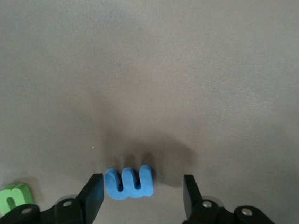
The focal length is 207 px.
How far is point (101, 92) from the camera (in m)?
0.15
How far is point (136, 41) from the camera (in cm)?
14.1
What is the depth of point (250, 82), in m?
0.15
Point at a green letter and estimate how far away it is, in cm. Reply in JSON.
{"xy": [15, 197], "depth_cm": 16.2}
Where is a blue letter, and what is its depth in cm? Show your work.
Location: (128, 181)
Edges: (105, 185), (153, 180)
Size in the image = sqrt((153 - 105)^2 + (185 - 180)^2) = 48 px
Actual size: about 3.7 cm
Distance = focal length * actual size / size in the image = 207 * 3.7 / 48 = 16.0 cm
